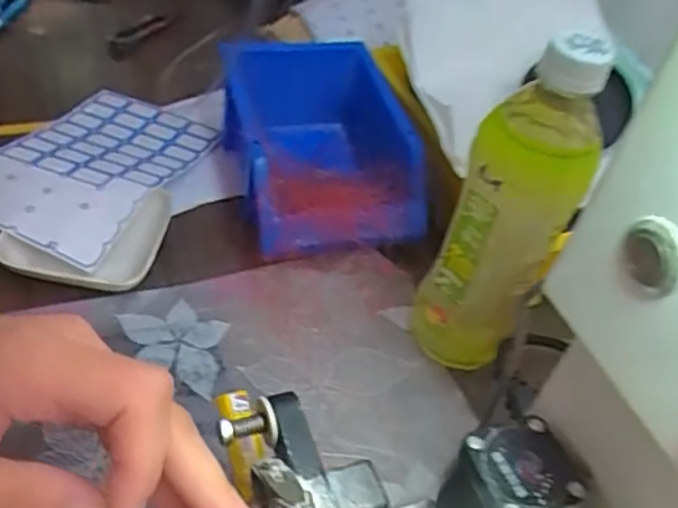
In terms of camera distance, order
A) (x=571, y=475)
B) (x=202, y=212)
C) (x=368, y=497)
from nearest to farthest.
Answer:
(x=368, y=497) → (x=571, y=475) → (x=202, y=212)

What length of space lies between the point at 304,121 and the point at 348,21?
0.444 ft

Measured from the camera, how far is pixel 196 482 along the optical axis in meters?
0.211

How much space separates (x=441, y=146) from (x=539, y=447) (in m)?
0.253

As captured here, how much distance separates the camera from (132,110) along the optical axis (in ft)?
1.952

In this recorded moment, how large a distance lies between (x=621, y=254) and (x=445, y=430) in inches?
9.66

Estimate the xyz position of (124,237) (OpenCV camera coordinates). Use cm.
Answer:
(-14.7, -1.1, 47.8)

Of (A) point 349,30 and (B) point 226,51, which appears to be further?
(A) point 349,30

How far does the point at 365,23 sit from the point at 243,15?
0.394ft

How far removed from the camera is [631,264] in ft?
0.678

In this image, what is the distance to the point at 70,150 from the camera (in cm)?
52.7

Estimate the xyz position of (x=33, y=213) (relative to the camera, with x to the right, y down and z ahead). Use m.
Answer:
(-0.205, -0.027, 0.468)

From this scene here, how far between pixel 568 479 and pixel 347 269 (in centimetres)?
24.5

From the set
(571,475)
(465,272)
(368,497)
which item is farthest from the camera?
(465,272)

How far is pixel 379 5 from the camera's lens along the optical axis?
2.200 feet

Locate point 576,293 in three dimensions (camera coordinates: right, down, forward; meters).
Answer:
(0.078, 0.013, 0.234)

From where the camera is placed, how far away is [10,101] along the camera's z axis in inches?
24.08

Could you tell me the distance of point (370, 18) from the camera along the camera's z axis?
2.240 ft

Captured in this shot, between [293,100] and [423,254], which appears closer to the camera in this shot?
[423,254]

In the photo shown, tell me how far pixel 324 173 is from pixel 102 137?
18.7 centimetres

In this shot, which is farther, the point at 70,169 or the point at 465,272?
the point at 70,169

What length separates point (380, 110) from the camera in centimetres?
57.5

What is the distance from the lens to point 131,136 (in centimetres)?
57.2
